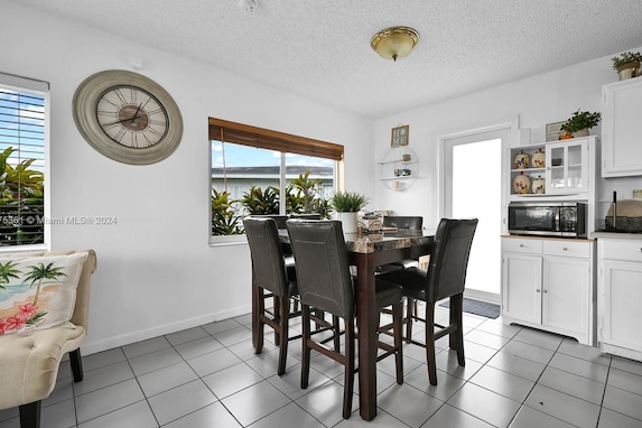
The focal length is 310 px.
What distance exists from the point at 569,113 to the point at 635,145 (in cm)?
73

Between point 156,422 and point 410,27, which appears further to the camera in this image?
point 410,27

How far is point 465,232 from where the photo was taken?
78.4 inches

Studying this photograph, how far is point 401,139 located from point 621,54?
2355 mm

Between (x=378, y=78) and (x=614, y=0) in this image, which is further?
(x=378, y=78)

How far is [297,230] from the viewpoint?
178cm

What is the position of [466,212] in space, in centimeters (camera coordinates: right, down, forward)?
(186, -2, 390)

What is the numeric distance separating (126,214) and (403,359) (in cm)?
253

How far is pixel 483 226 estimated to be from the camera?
373 centimetres

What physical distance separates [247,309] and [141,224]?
137 centimetres

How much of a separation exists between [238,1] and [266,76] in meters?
1.21

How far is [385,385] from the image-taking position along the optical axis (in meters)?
1.96

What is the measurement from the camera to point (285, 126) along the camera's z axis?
12.4 feet

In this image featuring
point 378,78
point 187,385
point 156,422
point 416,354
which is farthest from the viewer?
point 378,78

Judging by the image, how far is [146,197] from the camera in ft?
9.07

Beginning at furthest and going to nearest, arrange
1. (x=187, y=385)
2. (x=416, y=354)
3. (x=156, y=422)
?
(x=416, y=354), (x=187, y=385), (x=156, y=422)

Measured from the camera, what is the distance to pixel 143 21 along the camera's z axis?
2.44m

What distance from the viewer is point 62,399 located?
6.21ft

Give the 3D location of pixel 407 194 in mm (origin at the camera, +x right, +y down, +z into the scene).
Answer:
(1246, -278, 4431)

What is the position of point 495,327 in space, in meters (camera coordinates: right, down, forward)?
(1.68, 1.09, 2.89)

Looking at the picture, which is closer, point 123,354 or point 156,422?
point 156,422

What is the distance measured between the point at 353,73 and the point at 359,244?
7.46 feet

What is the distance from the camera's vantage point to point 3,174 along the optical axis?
219 centimetres
